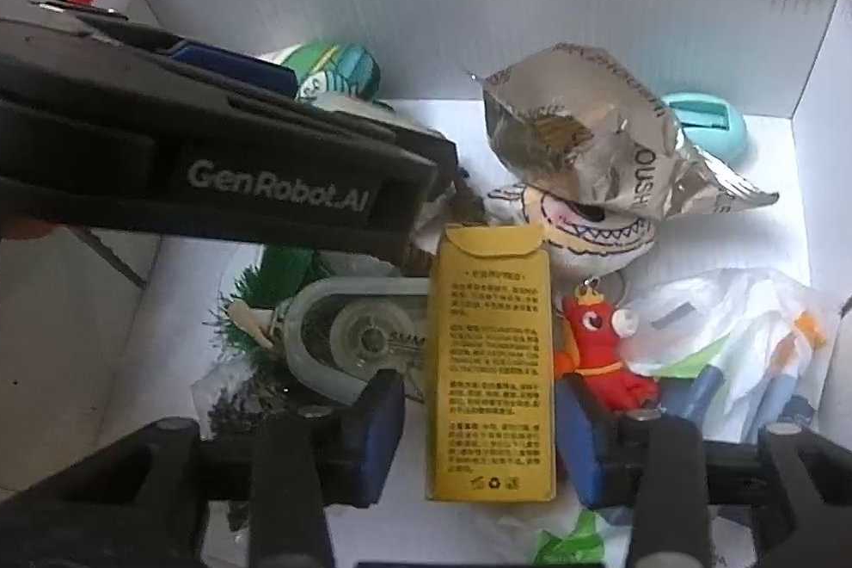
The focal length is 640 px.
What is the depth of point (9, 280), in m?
0.17
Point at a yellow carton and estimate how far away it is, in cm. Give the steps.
Pixel: (488, 350)
Endpoints: (487, 227), (492, 501)
Apparent size = sqrt((492 - 487)^2 + (501 - 227)^2) = 274 px
Physical size: about 7.3 cm
Distance = focal length * physical size / apparent size = 640 * 7.3 / 274 = 17.1 cm
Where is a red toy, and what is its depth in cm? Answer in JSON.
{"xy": [593, 327], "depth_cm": 18.3}
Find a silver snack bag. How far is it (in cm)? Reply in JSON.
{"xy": [574, 125], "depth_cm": 18.3}
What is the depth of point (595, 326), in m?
0.18
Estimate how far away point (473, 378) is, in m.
0.16
